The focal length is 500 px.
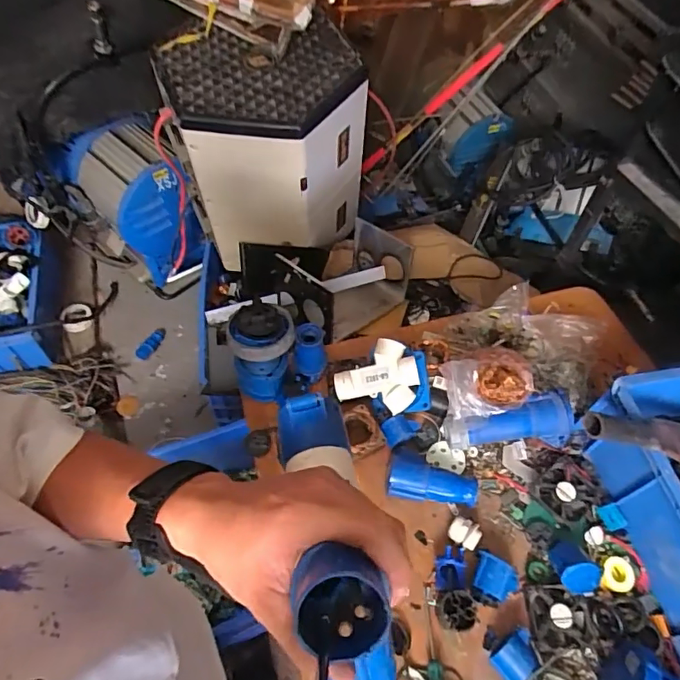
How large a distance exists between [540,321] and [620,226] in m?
0.972

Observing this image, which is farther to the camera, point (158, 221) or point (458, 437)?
point (158, 221)

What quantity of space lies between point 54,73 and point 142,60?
0.770ft

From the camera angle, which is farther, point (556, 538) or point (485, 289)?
point (485, 289)

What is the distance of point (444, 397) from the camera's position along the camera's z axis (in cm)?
92.6

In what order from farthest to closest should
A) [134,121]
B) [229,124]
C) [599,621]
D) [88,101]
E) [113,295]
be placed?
1. [113,295]
2. [134,121]
3. [88,101]
4. [229,124]
5. [599,621]

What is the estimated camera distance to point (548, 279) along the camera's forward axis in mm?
1543

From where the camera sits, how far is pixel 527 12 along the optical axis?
1295mm

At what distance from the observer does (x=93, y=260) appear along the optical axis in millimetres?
1918

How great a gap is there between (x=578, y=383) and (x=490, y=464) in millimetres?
246

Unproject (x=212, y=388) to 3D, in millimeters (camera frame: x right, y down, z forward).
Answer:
(-331, 126, 1305)

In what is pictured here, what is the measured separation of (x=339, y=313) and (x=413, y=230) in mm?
419

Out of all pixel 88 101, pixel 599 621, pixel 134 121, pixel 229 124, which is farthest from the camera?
pixel 134 121

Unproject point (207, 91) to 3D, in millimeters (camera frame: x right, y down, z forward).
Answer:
(-295, -555, 1098)

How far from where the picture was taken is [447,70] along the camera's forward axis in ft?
6.142

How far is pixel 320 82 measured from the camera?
112.3 cm

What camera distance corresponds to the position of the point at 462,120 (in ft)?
6.294

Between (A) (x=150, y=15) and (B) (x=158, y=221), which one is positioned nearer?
(A) (x=150, y=15)

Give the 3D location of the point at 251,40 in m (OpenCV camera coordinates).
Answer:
(-0.208, -0.699, 1.145)

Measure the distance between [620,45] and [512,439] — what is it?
1.569 metres

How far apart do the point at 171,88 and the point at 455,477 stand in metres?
0.996

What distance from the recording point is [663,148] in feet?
3.148

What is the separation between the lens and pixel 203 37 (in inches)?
46.55
